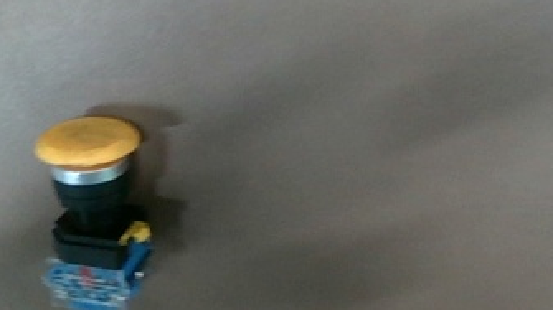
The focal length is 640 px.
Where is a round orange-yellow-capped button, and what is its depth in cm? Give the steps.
Position in the image: (91, 140)
Edges: (37, 142), (139, 142)
Apparent size = 139 - 37 = 102 px
Physical size ≈ 3.7 cm
Depth = focal length · physical size / apparent size = 640 · 3.7 / 102 = 23.2 cm
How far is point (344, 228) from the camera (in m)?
0.261
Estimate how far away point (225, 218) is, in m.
0.270
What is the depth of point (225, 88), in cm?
25.1
